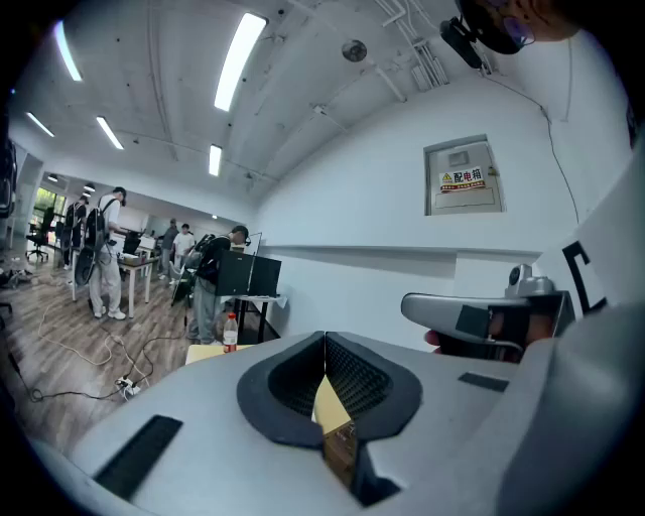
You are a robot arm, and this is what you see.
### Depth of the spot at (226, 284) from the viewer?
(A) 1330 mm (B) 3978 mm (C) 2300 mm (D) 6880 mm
(A) 1330 mm

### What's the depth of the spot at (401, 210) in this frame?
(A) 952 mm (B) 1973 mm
(A) 952 mm

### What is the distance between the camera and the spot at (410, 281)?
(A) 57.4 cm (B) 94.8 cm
(B) 94.8 cm

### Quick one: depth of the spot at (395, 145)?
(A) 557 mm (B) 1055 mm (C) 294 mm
(B) 1055 mm

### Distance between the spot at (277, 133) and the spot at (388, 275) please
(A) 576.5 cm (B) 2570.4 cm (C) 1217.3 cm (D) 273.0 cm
(D) 273.0 cm

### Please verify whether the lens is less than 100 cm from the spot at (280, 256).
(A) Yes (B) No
(B) No

